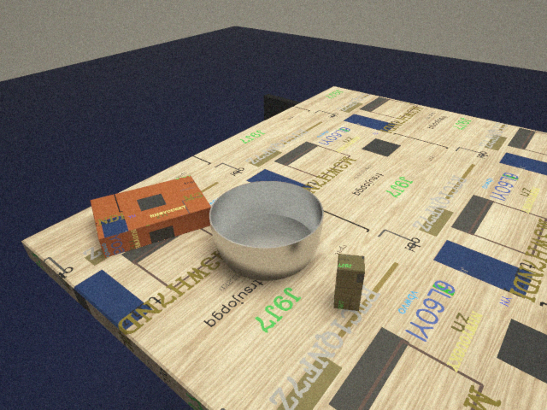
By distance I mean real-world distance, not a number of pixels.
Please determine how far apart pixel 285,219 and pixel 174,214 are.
roughly 14 centimeters
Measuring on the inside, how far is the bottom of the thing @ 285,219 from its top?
roughly 5 centimeters
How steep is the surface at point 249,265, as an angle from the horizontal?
roughly 82 degrees
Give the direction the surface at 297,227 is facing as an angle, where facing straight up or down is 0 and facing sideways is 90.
roughly 0 degrees
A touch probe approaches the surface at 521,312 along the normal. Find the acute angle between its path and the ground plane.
roughly 90 degrees
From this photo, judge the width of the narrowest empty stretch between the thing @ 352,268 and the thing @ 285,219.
roughly 4 centimeters
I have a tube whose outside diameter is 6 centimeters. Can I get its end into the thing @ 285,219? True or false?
true
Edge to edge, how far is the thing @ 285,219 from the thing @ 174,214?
roughly 2 centimeters
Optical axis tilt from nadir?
roughly 55 degrees
